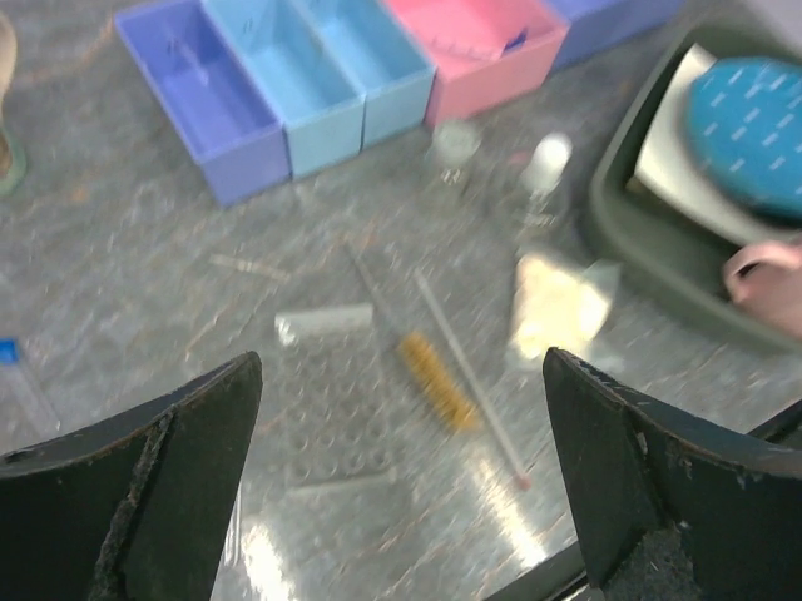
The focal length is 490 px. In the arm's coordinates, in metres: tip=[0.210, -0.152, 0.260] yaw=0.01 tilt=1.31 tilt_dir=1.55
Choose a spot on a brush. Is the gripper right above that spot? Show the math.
Brush: at (416, 351)
Spot straight below the gripper: (368, 460)
Error right in the image ≈ 0.036 m
Error up in the image ≈ 0.083 m
Image right, in the arm's axes = (cos(yaw), sin(yaw)) = (cos(0.01), sin(0.01)) = (1.000, 0.010)
Image up, in the arm's axes = (-sin(yaw), cos(yaw)) = (-0.010, 1.000)
Move = error right × image right + error up × image up = 0.036 × (1.000, 0.010) + 0.083 × (-0.010, 1.000) = (0.035, 0.083) m
Target = tip + move = (0.210, -0.152) + (0.035, 0.083) = (0.245, -0.069) m
Distance to move = √(0.035² + 0.083²) = 0.090 m
Lined up (within 0.02 m)? 0.090 ≥ 0.02, so no
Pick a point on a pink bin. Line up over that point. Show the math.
Pink bin: at (505, 68)
Spot straight below the gripper: (368, 460)
Error right in the image ≈ 0.119 m
Error up in the image ≈ 0.355 m
Image right, in the arm's axes = (cos(yaw), sin(yaw)) = (cos(0.01), sin(0.01)) = (1.000, 0.010)
Image up, in the arm's axes = (-sin(yaw), cos(yaw)) = (-0.010, 1.000)
Move = error right × image right + error up × image up = 0.119 × (1.000, 0.010) + 0.355 × (-0.010, 1.000) = (0.115, 0.356) m
Target = tip + move = (0.210, -0.152) + (0.115, 0.356) = (0.325, 0.204) m
Distance to move = √(0.115² + 0.356²) = 0.374 m
Lined up to begin with (within 0.02 m)? 0.374 ≥ 0.02, so no
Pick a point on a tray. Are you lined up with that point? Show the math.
Tray: at (633, 219)
Spot straight below the gripper: (368, 460)
Error right in the image ≈ 0.255 m
Error up in the image ≈ 0.228 m
Image right, in the arm's axes = (cos(yaw), sin(yaw)) = (cos(0.01), sin(0.01)) = (1.000, 0.010)
Image up, in the arm's axes = (-sin(yaw), cos(yaw)) = (-0.010, 1.000)
Move = error right × image right + error up × image up = 0.255 × (1.000, 0.010) + 0.228 × (-0.010, 1.000) = (0.253, 0.231) m
Target = tip + move = (0.210, -0.152) + (0.253, 0.231) = (0.463, 0.079) m
Distance to move = √(0.253² + 0.231²) = 0.343 m
Lined up (within 0.02 m)? 0.343 ≥ 0.02, so no
